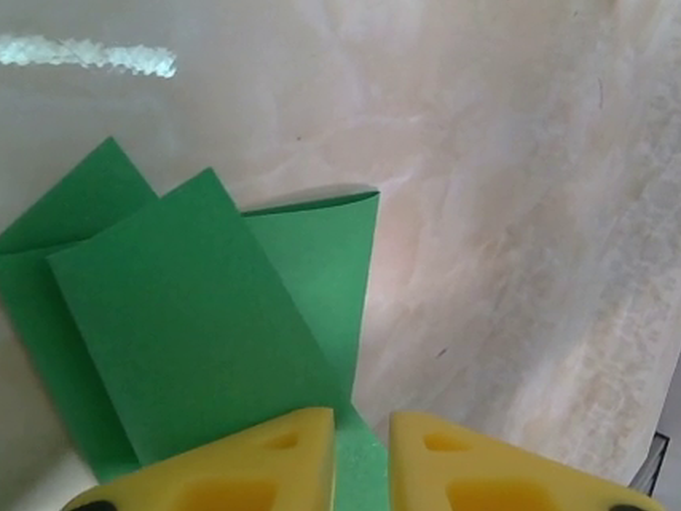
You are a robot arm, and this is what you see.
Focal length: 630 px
Operator: Please tell me the depth of the green paper at (193, 316) as seen from the camera.
Robot: approximately 0.087 m
Operator: Compute the norm of the vector from the green paper at (193, 316) to the surface at (147, 7).
Robot: approximately 0.041 m
Operator: Estimate the distance from the camera to the surface at (133, 211).
Robot: approximately 0.085 m
